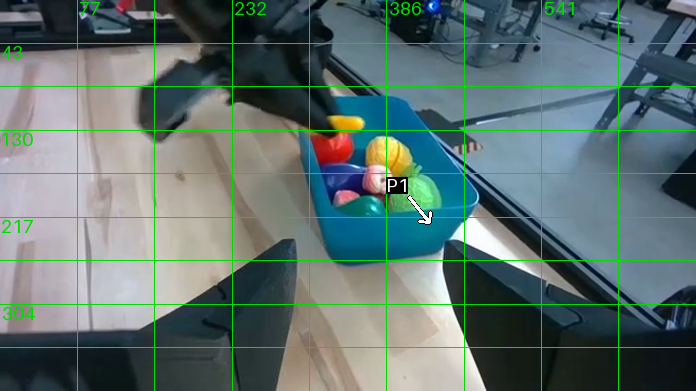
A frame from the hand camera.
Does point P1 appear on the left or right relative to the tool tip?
To bring the tool in line with point P1, nudge it right.

